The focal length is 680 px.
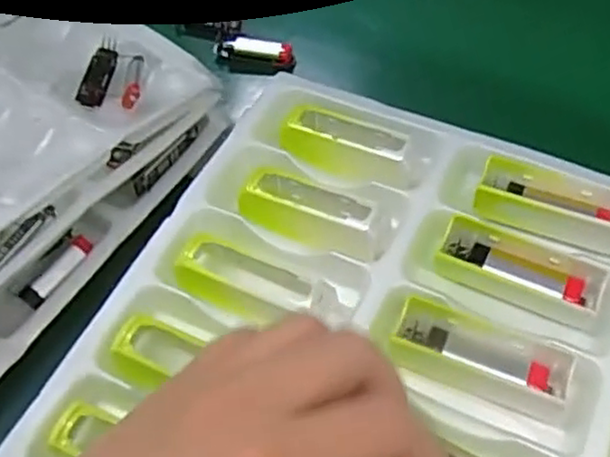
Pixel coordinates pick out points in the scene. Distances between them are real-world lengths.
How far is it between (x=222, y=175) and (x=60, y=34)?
24.0 cm

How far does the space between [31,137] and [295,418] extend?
31.7 cm

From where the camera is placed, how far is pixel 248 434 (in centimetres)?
19.6

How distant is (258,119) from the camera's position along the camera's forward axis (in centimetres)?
39.3

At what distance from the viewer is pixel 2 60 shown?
49.6cm

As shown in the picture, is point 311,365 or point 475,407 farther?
point 475,407

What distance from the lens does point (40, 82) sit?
18.97 inches

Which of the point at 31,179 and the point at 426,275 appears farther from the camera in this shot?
the point at 31,179

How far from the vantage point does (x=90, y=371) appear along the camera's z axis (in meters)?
0.313

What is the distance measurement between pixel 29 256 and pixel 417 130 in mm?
253

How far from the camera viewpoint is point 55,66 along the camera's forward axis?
19.53 inches

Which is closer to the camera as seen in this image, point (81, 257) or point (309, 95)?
point (309, 95)

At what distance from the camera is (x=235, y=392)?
0.211 meters

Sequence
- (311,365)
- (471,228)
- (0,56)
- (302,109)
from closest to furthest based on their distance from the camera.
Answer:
1. (311,365)
2. (471,228)
3. (302,109)
4. (0,56)

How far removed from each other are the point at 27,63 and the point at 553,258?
387mm

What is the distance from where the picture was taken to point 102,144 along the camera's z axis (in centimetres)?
45.1

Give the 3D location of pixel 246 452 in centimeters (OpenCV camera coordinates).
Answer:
(-1.6, 6.3, 19.0)

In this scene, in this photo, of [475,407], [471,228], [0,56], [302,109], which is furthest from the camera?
[0,56]

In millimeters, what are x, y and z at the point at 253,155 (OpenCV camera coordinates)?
(-28, -40, 377)

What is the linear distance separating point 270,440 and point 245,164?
204mm

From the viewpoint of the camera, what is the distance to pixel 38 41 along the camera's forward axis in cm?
51.5

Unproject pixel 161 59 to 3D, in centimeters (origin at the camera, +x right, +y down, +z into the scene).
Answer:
(-10.7, -12.6, 50.8)

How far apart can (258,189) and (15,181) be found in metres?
0.166
